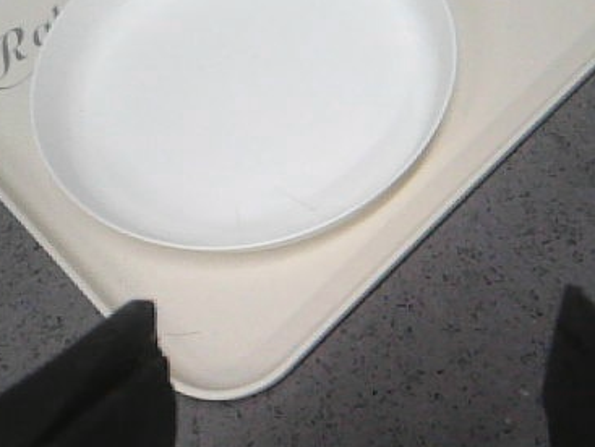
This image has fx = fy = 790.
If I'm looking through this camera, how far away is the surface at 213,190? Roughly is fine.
About 0.34 m.

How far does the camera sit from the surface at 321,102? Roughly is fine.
About 0.35 m.

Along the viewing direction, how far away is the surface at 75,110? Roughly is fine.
About 0.37 m.

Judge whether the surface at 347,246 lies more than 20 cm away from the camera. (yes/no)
Yes.

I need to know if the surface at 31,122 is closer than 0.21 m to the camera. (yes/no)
No.

